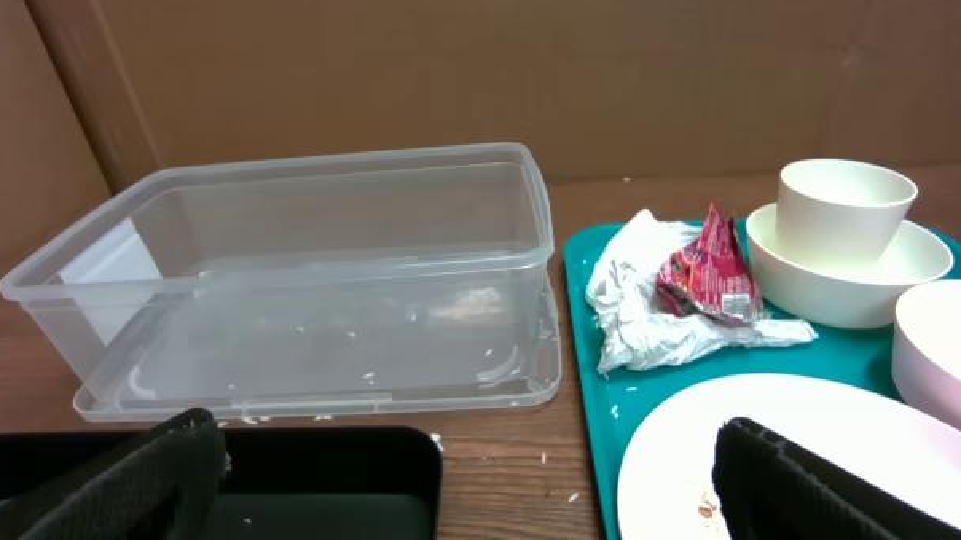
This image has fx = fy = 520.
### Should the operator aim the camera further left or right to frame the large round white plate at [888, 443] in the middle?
Right

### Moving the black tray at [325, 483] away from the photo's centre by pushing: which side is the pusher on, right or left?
Right

